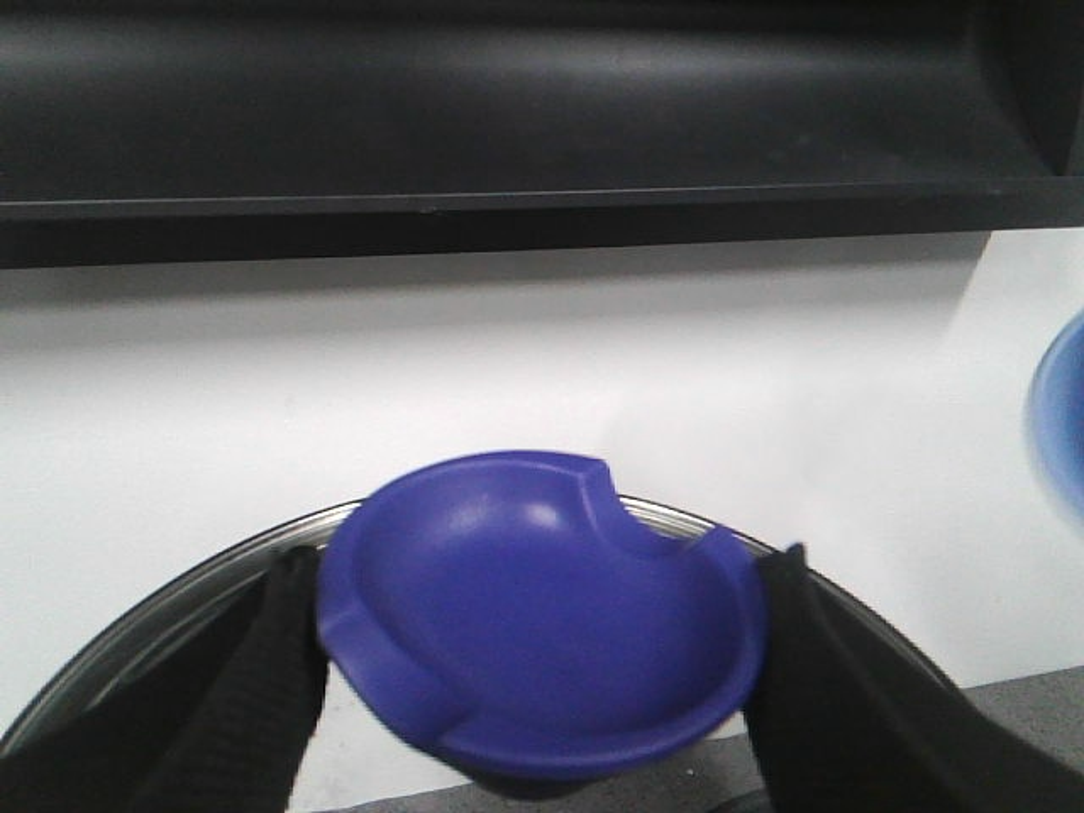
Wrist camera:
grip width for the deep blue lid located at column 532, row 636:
0.053 meters
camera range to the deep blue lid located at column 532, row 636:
0.112 meters
